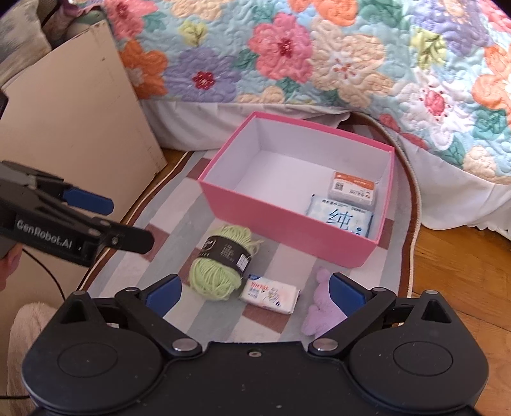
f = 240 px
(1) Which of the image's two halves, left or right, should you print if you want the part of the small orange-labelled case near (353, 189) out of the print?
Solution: left
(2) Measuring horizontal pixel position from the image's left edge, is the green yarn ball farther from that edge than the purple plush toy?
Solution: no
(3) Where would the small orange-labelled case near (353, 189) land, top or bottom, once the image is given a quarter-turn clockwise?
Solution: bottom
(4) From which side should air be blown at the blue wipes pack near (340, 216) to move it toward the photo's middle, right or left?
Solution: right
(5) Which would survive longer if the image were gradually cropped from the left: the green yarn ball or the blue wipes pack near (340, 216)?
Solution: the blue wipes pack
